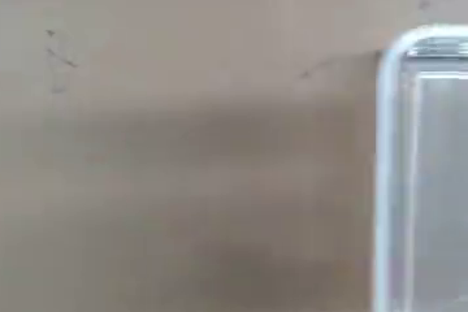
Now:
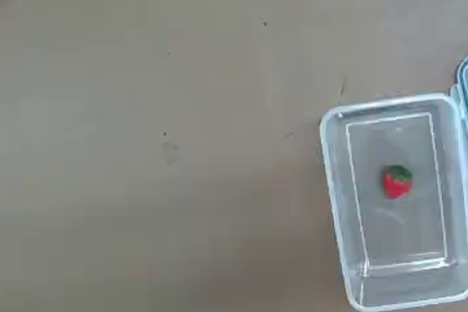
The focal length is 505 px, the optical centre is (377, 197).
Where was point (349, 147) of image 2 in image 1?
[416, 116]
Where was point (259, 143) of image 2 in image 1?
[243, 77]
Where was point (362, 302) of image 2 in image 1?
out of view
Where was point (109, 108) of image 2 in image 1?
out of view
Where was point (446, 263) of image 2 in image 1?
out of view
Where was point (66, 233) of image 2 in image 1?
out of view
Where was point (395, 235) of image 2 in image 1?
out of view
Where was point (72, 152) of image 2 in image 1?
out of view
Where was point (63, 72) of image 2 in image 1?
out of view
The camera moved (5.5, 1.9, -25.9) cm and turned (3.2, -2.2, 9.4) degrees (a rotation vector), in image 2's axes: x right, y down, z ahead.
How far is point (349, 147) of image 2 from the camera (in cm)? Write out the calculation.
In image 1: (416, 116)
Lens distortion: small
With the camera's turn undone = (416, 116) rotated by (-3.2, 2.2, -9.4) degrees = (424, 138)
Disparity in x = 424 - 349 = 75 px
Pixels from centre = 424 - 377 = 47 px
Depth = (focal length × move right - pixels from centre × move ahead) / disparity = (505 × 5.5 - 47 × (-25.9)) / 75 = (2777.5 - (-1217.3)) / 75 = 3994.8 / 75 = 53.3 cm
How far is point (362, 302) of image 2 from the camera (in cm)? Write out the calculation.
In image 1: out of view, so can't triangulate
Depth by eye ≈ 50.1 cm
